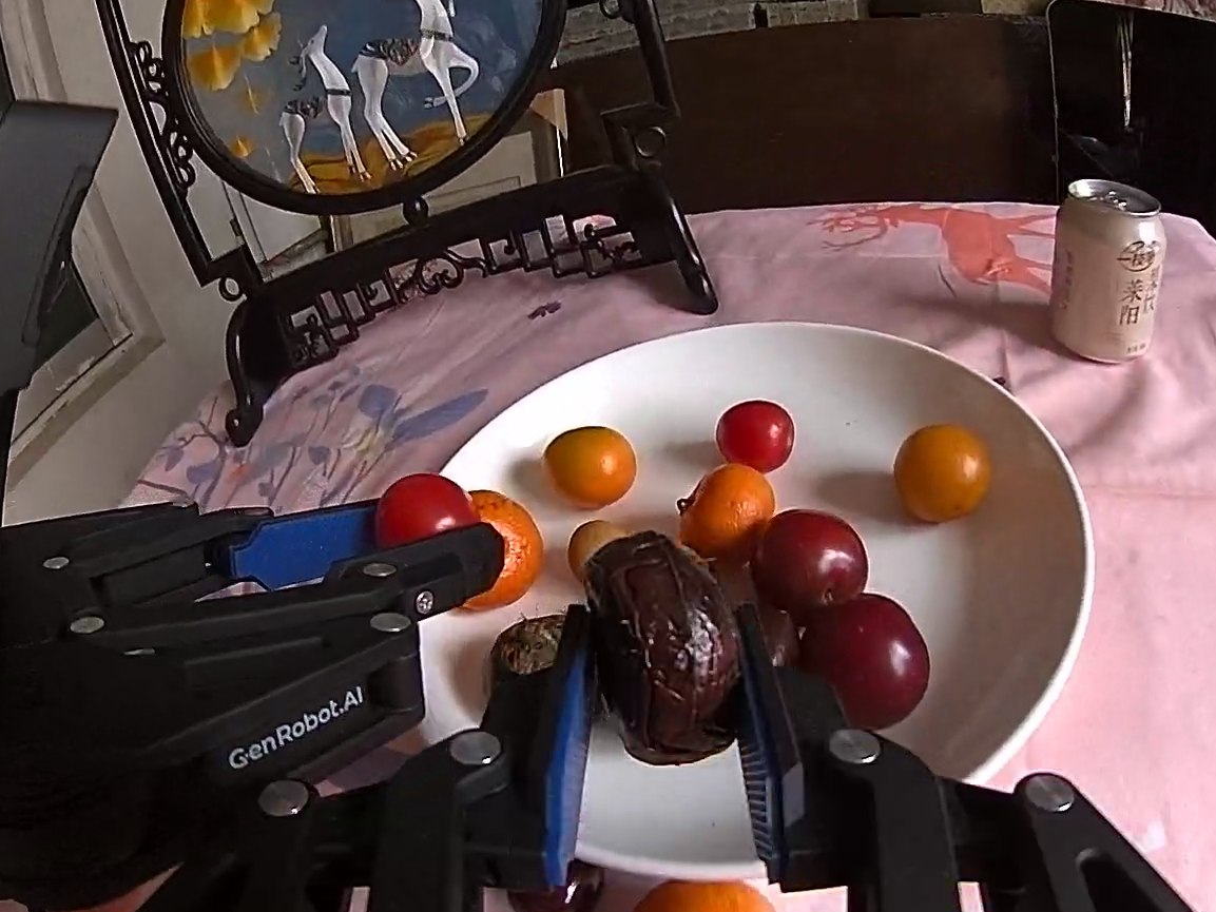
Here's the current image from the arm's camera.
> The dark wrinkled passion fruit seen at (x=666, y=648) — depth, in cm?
Approximately 9.9 cm.
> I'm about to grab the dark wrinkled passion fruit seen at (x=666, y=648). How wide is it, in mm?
I'd say 24 mm.
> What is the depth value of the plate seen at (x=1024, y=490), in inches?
Looks like 8.4 in.
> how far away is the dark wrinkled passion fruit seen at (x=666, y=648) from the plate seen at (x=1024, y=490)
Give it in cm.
Somewhere around 17.6 cm.
